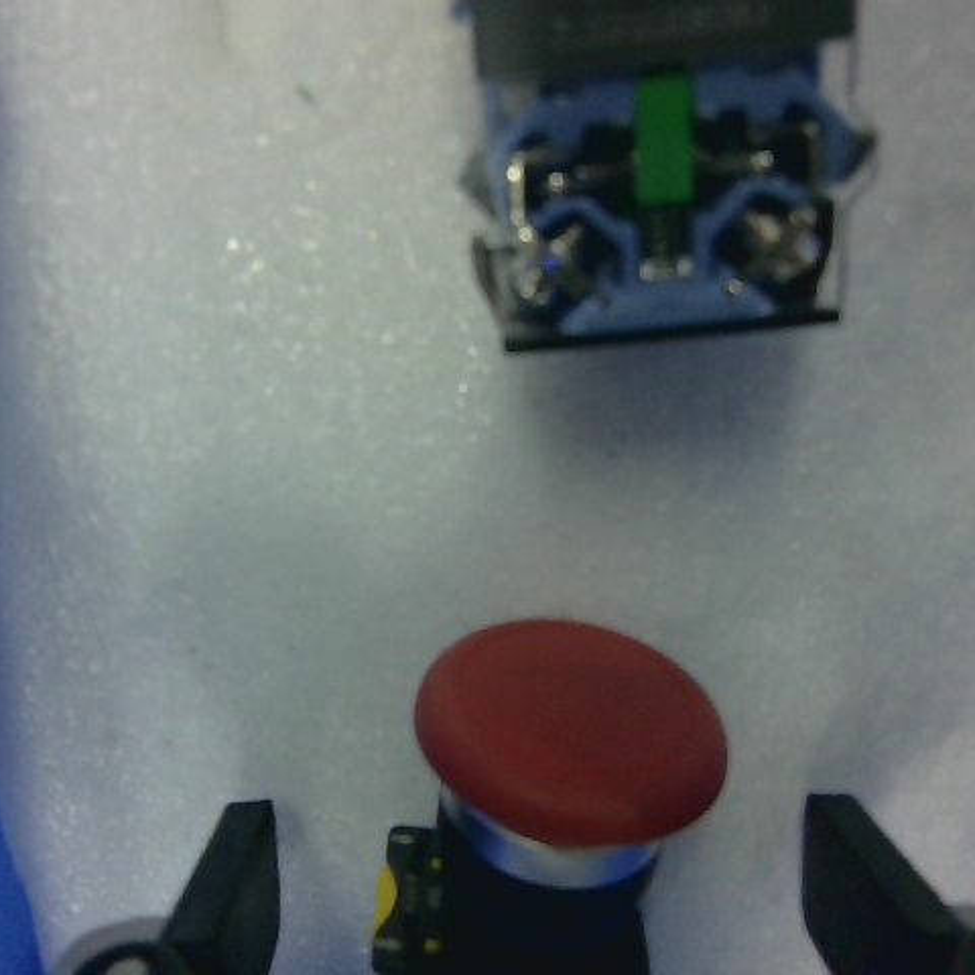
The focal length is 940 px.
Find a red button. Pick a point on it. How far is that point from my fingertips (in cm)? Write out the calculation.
Where the fingertips would meet: at (533, 829), depth ≈ 16.0 cm
Red button: at (565, 730), depth ≈ 12.6 cm
Forward = object depth − fingertip depth = 12.6 − 16.0 = -3.4 cm
Right of the fingertips ≈ 0.2 cm
Down from the fingertips ≈ -2.6 cm
Distance = √(forward² + right² + down²) = √((-3.4)² + 0.2² + (-2.6)²) = 4.3 cm
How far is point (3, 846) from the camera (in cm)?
15.5
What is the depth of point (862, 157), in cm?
11.7
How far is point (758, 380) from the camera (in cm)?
12.7
